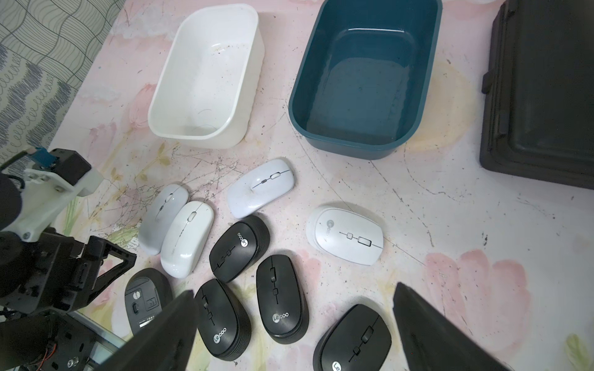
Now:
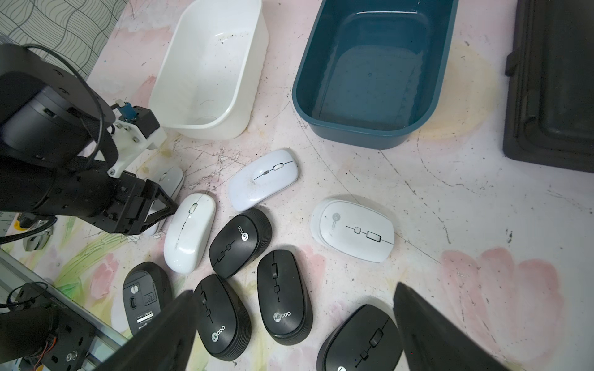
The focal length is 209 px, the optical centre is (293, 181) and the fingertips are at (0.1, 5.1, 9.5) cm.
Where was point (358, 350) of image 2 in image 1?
[351, 346]
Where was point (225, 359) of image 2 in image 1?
[227, 359]
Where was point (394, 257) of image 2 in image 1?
[383, 260]
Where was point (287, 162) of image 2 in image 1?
[284, 171]
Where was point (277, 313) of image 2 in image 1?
[276, 315]
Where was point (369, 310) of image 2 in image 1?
[361, 309]
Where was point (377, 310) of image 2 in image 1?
[368, 309]
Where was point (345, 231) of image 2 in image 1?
[339, 237]
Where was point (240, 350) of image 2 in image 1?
[241, 350]
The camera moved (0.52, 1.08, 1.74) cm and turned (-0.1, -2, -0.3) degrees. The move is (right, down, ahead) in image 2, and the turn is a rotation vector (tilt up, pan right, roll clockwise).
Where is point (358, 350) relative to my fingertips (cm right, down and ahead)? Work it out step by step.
Match in image 1: (351, 346)
Lens distortion: small
Corrected for the turn = (351, 346) rotated by (0.1, 2, 0.3) degrees = (358, 347)
Shift in y = 347 - 350 = -3 px, too small to triangulate
Depth by eye: about 21.4 cm
Right of the camera: about 6.7 cm
Down from the camera: about 16.2 cm
From the fingertips = (right, down, depth) - fingertips = (6.7, 16.2, 21.4) - (0.1, 5.1, 9.5) = (6.6, 11.1, 11.9) cm
Between the fingers? no
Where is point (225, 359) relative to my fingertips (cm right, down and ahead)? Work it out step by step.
Match in image 1: (227, 359)
Lens distortion: small
Corrected for the turn = (227, 359) rotated by (0.1, 2, 0.3) degrees = (234, 356)
Shift in x = 234 - 225 = 9 px, too small to triangulate
Depth by eye: about 24.8 cm
Right of the camera: about -8.1 cm
Down from the camera: about 19.7 cm
From the fingertips = (right, down, depth) - fingertips = (-8.1, 19.7, 24.8) - (0.1, 5.1, 9.5) = (-8.2, 14.6, 15.3) cm
Between the fingers? no
